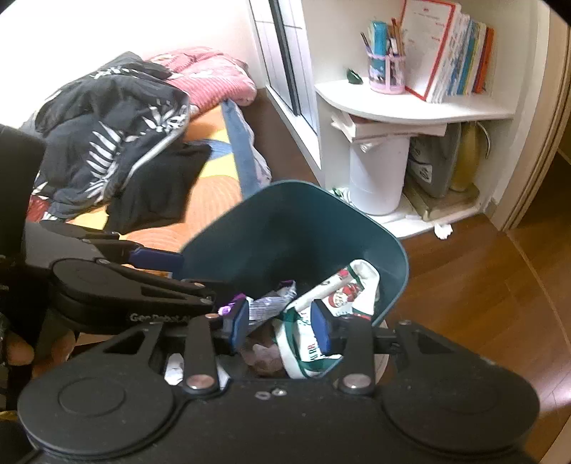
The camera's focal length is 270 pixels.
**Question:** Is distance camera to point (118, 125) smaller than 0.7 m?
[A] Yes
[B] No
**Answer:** [A]

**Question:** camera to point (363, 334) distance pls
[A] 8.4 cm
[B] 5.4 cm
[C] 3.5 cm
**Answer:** [A]

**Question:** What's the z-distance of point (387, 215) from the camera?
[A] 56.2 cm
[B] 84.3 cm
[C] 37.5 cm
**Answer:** [B]

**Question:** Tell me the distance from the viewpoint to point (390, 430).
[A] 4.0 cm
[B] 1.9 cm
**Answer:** [A]

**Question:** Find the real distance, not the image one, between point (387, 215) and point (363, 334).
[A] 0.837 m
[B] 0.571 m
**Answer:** [A]

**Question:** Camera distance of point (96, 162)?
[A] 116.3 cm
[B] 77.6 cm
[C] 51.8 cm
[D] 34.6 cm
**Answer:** [C]

